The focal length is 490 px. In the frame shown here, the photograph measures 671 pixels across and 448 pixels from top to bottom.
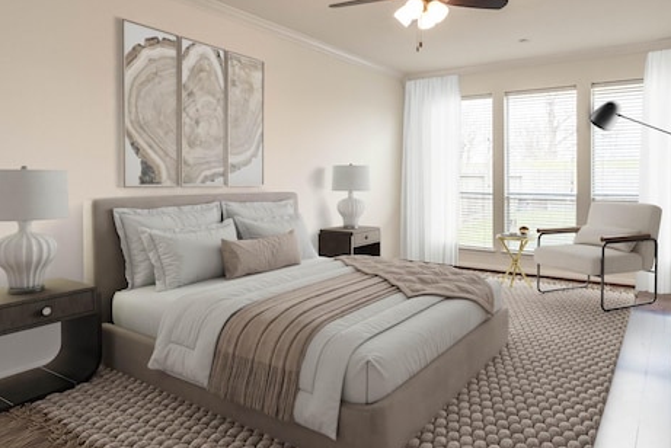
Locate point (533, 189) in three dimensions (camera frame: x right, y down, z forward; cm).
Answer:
(248, -43, 589)

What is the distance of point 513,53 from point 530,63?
434mm

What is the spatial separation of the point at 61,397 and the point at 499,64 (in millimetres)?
5473

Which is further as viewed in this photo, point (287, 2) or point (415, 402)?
point (287, 2)

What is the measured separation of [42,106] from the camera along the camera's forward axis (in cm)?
313

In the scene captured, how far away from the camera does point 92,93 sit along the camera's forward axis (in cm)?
336

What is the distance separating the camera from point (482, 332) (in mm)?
2964

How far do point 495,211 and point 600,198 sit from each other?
4.10 ft

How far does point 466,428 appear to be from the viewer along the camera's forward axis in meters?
2.35

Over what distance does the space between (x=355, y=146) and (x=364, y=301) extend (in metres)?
3.41

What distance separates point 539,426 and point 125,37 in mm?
3552

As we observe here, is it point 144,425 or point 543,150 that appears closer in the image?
point 144,425

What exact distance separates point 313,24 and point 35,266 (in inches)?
120

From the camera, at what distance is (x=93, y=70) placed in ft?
11.0

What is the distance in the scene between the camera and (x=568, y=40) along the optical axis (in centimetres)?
479

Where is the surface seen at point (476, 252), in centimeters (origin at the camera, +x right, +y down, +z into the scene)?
(188, 37, 638)

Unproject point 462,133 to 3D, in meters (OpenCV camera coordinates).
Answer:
(1.71, -1.23, 6.36)

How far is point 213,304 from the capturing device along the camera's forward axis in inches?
104

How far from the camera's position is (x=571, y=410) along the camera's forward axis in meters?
2.49

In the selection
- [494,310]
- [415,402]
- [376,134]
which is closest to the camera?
[415,402]

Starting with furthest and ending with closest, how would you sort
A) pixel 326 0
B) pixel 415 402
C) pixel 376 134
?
1. pixel 376 134
2. pixel 326 0
3. pixel 415 402

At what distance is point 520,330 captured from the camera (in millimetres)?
3766
